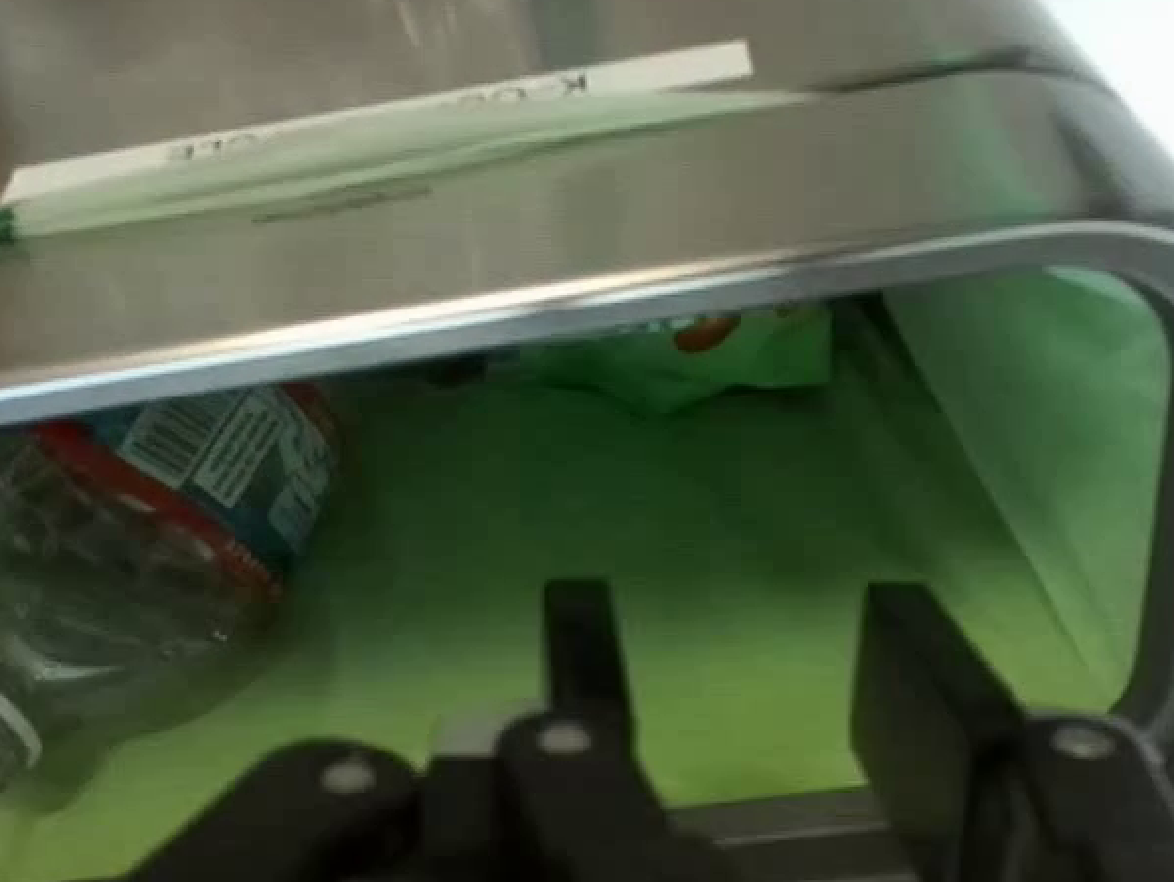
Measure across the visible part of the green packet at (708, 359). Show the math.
Actual span ≈ 6.5 cm
Edges: (558, 386), (831, 338)
Apparent span = √((831 − 558)² + (386 − 338)²) = 277 px
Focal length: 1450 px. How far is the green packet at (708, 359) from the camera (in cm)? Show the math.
Distance = focal length × actual span / apparent span = 1450 × 6.5 / 277 = 34.0 cm
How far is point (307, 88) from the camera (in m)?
0.241
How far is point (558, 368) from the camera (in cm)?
35.2
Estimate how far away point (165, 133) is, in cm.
23.8
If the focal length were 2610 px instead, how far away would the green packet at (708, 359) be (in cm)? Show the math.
Distance = focal length × actual span / apparent span = 2610 × 6.5 / 277 = 61.2 cm
